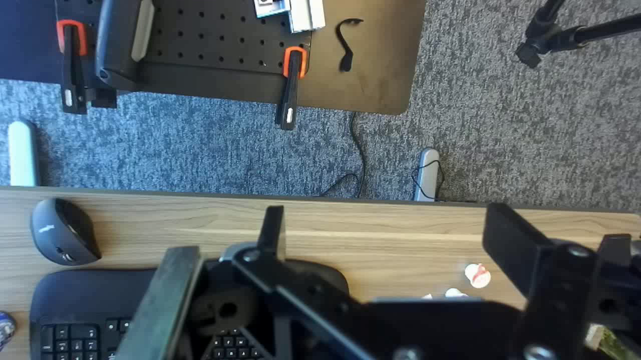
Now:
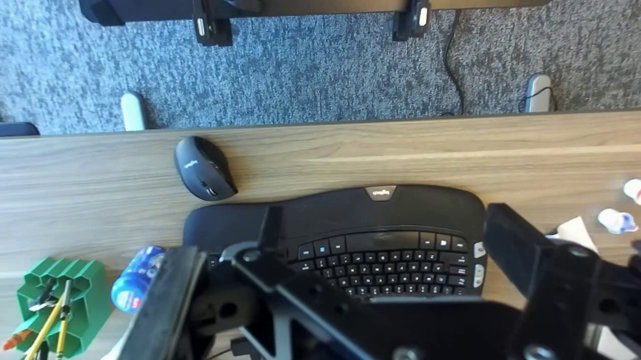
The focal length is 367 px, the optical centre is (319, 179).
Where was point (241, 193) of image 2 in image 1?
[105, 258]
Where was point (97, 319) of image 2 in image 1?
out of view
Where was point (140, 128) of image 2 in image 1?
[26, 158]
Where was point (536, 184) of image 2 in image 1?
[393, 264]
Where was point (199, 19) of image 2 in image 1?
[67, 90]
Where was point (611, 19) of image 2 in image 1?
[487, 109]
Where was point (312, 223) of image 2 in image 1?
hidden
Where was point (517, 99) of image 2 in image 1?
[411, 167]
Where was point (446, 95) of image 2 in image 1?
[350, 158]
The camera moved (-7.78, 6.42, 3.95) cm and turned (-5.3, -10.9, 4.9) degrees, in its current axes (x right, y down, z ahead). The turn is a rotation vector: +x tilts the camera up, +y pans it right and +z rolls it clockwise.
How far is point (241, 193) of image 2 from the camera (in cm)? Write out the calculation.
Match in image 1: (105, 258)
Lens distortion: small
Without the rotation = (105, 258) rotated by (5.3, 10.9, -4.9) degrees = (198, 231)
Parallax in x = 198 - 241 = -43 px
Pixels from centre = 198 - 319 = -121 px
Depth = (focal length * move right - pixels from centre * move ahead) / parallax = (367 * (-7.78) - (-121) * 3.95) / (-43) = (-2855.26 - (-477.95)) / (-43) = -2377.31 / (-43) = 55.3 cm
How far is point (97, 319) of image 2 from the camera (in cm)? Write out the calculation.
Match in image 1: out of view, so can't triangulate
Depth ≈ 59.9 cm
